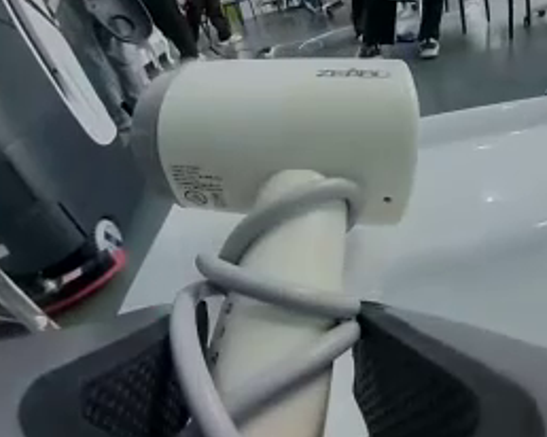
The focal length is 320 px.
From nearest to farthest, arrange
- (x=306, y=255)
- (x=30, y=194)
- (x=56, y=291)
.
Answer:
(x=306, y=255) < (x=30, y=194) < (x=56, y=291)

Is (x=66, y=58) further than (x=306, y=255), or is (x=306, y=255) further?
(x=66, y=58)

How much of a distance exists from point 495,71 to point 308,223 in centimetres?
165.3

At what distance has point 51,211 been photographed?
2.437 feet

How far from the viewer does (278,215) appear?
100mm

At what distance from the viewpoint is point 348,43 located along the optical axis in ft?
6.815

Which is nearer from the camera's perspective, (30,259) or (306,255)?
(306,255)

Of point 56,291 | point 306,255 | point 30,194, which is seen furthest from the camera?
point 56,291

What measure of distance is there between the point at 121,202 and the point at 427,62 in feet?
5.251

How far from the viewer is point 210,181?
0.359ft

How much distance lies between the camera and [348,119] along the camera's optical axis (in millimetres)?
100

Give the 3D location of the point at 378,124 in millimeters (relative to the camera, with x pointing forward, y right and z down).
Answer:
(99, 35, -30)

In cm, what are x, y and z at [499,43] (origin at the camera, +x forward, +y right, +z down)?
(138.3, 130.7, -93.3)

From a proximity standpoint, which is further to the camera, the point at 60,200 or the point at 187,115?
the point at 60,200

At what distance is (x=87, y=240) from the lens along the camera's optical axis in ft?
2.787

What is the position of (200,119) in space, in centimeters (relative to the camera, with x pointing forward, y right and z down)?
(10.5, -2.6, -3.4)

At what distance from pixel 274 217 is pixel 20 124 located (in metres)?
0.856

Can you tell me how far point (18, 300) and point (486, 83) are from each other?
5.472 ft

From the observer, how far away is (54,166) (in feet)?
2.456

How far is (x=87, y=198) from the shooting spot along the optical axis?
2.854 ft

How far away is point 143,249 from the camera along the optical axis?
0.950 metres

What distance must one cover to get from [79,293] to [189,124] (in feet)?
3.038

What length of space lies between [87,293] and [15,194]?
338 mm
